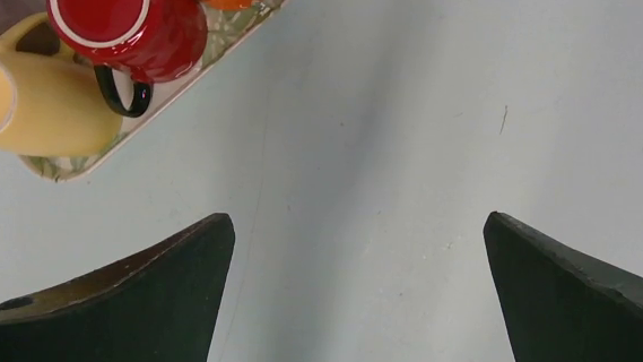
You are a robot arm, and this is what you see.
Query: Looking at this image, is the yellow-green mug located at (53, 112) to the left of the gripper?
A) No
B) Yes
Result: B)
Query: left or right: which way does the leaf-patterned tray located at (228, 27) go to reach the yellow-green mug located at (53, 112)?
A) left
B) right
Result: A)
Query: Looking from the leaf-patterned tray located at (228, 27) in the image, is the yellow-green mug located at (53, 112) up or down?
A) up
B) down
Result: B)
Query: Would the gripper's fingertips be short of the leaf-patterned tray located at (228, 27) after a 60 cm push forward?
A) Yes
B) No
Result: B)
